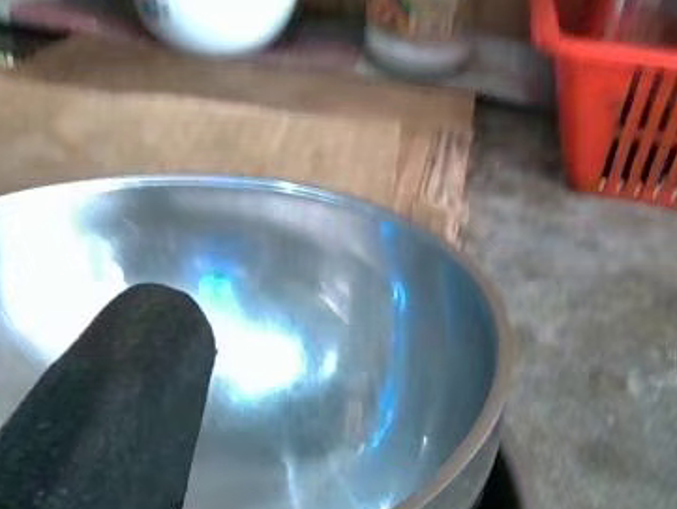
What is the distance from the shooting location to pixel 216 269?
0.218m

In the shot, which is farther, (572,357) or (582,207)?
(582,207)

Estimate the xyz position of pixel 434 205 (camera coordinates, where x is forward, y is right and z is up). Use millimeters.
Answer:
(354, 45, 23)

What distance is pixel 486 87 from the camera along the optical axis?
0.509 m

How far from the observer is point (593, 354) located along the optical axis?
0.280 meters

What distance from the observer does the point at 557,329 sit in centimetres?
29.3

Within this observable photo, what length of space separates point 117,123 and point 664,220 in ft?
0.924

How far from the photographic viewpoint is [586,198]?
392mm

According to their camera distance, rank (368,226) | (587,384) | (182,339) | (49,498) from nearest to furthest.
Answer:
1. (49,498)
2. (182,339)
3. (368,226)
4. (587,384)

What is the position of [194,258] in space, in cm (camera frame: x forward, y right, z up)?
(21.7, -4.0, -0.1)

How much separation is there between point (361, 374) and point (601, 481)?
0.273ft

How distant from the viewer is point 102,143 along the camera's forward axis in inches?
14.45

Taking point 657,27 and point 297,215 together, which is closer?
point 297,215

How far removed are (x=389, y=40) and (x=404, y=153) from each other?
0.462ft

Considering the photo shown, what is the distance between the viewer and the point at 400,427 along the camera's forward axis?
0.634 feet

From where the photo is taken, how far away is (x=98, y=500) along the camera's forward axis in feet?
0.209

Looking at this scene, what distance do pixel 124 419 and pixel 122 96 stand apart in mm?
380

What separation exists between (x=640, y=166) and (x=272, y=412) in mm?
253

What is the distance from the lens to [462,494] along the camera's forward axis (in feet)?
0.433

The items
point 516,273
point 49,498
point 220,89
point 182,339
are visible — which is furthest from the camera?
point 220,89

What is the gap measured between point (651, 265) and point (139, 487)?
31.3 centimetres

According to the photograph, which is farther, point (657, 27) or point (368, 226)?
point (657, 27)

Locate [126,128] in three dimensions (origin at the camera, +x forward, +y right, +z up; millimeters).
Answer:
(385, -105, 63)
